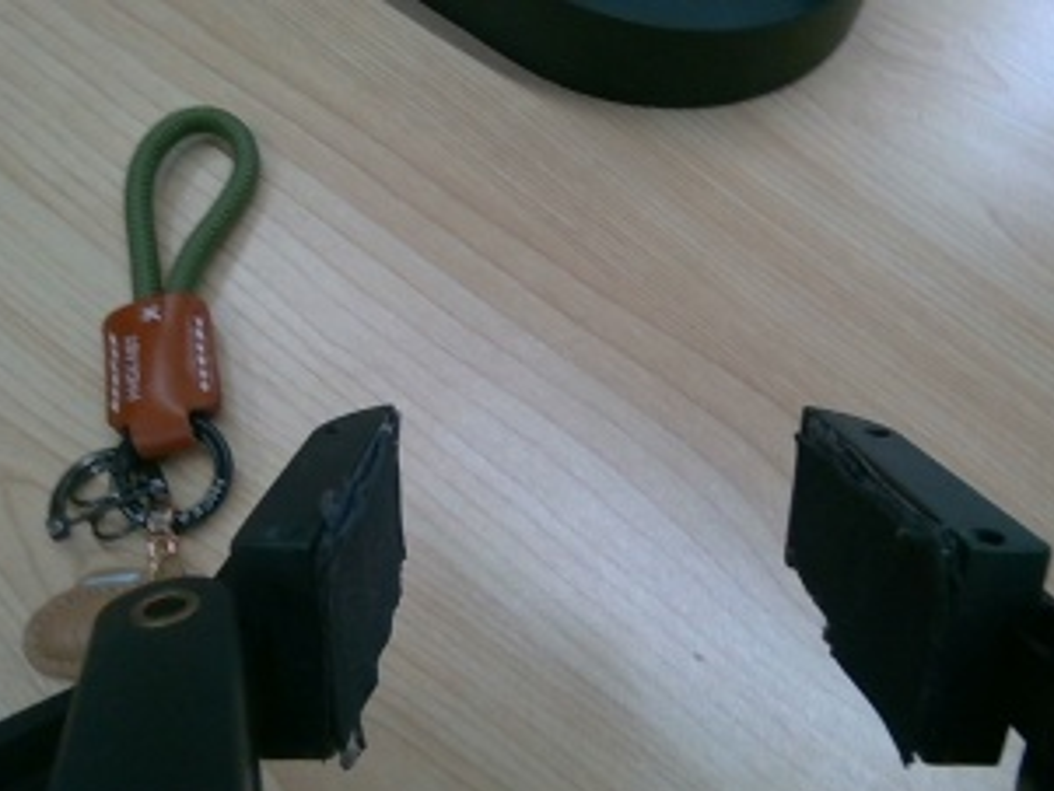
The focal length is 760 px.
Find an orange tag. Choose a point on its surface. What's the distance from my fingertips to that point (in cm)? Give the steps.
Where the fingertips would meet: pixel (590, 477), depth ≈ 11.2 cm
Orange tag: pixel (162, 386), depth ≈ 17.6 cm
Ahead = object depth − fingertip depth = 17.6 − 11.2 = 6.4 cm
Right of the fingertips ≈ -9.4 cm
Down from the fingertips ≈ -1.6 cm
Distance = √(ahead² + right² + down²) = √(6.4² + (-9.4)² + (-1.6)²) = 11.5 cm
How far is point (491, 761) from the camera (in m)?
0.163
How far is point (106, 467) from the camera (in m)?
0.179
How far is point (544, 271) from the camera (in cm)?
20.8
